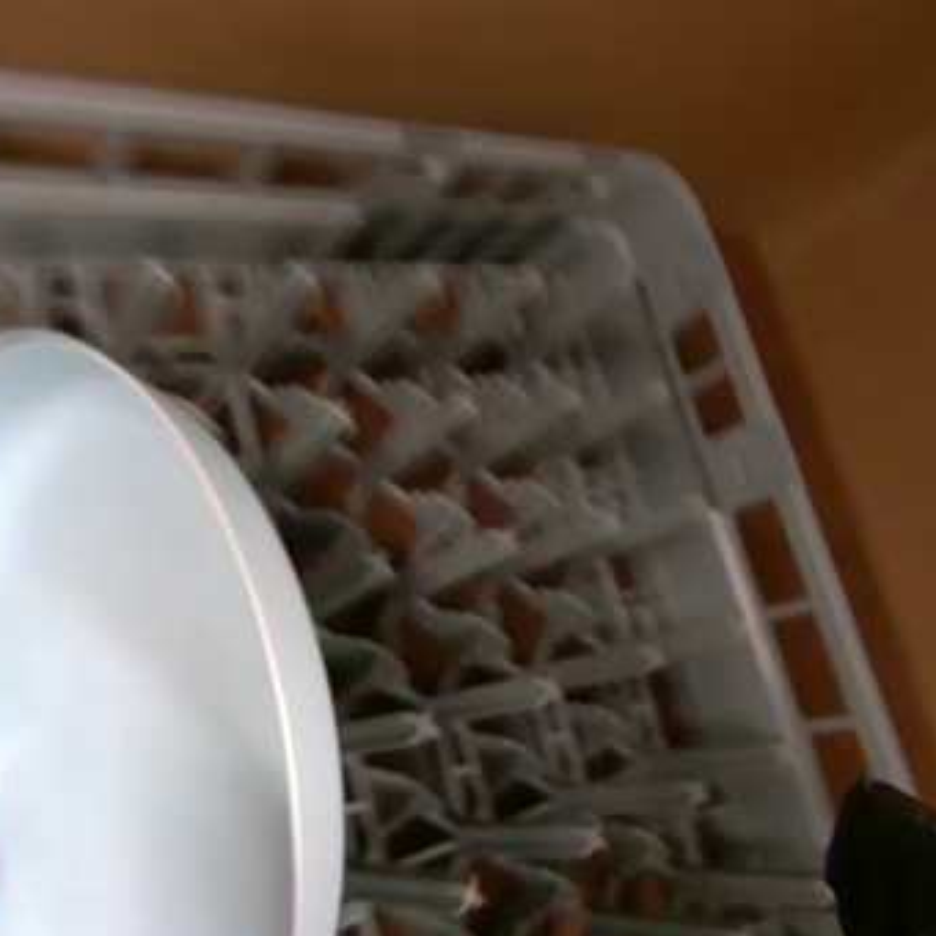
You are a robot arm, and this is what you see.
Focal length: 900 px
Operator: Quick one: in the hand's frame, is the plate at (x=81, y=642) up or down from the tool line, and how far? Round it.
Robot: 0.06 m down
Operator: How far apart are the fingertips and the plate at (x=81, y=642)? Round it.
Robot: 0.15 m
